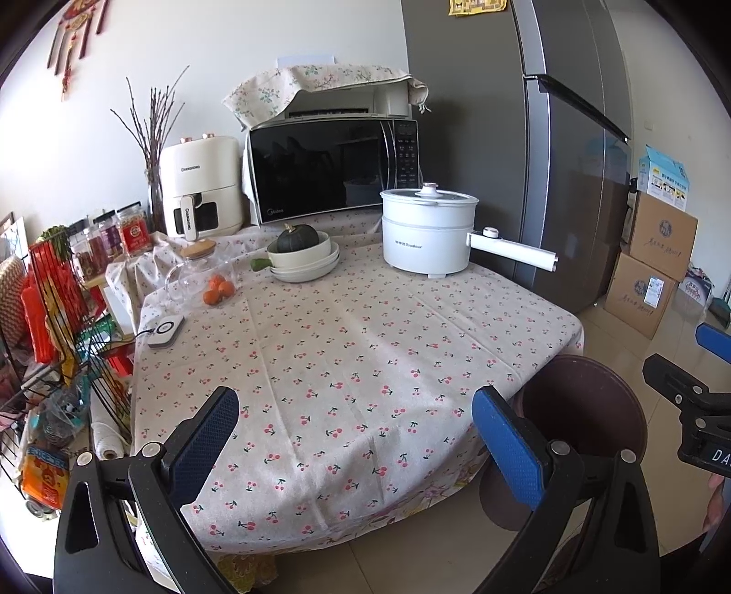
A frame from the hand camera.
how far away is the cherry-print tablecloth at column 347, row 347 from the camera in this shot
Use inches. -> 16.9 in
Depth estimate for the spot at pixel column 357, row 400, please. Use inches. -> 13.2 in
Is distance camera to the spot at pixel column 408, row 474 smaller than 7.1 in? Answer yes or no. -> no
Please report the distance between the lens and the spot at pixel column 410, row 104. Use inches. -> 25.7 in
Is the spot at pixel column 193, row 400 nearer than 7 in to the camera or not? Answer yes or no. -> no
Estimate how far from the lens the spot at pixel column 274, row 414 is. Use inches. -> 12.5 in
